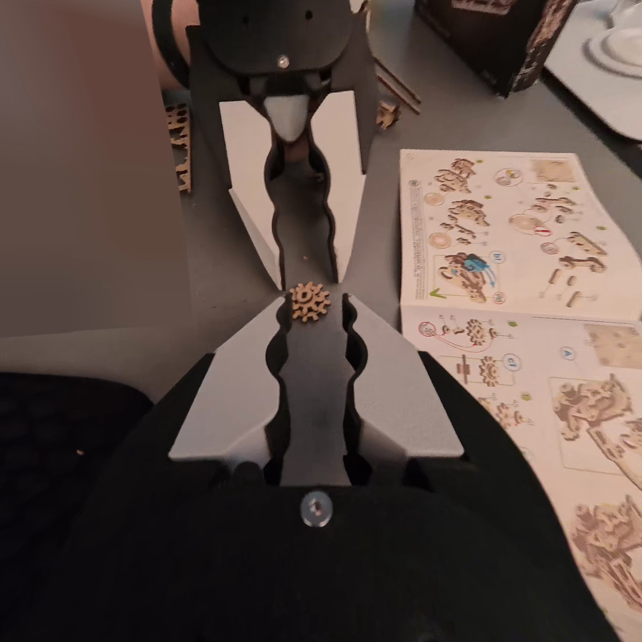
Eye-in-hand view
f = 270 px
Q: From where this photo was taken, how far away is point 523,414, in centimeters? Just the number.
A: 14.4
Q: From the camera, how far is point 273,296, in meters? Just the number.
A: 0.185
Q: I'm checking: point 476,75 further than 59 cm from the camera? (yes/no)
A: no
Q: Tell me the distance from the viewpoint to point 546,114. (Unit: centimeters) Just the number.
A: 24.3
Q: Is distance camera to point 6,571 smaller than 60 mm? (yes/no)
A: no
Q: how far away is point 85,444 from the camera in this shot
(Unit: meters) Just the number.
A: 0.135
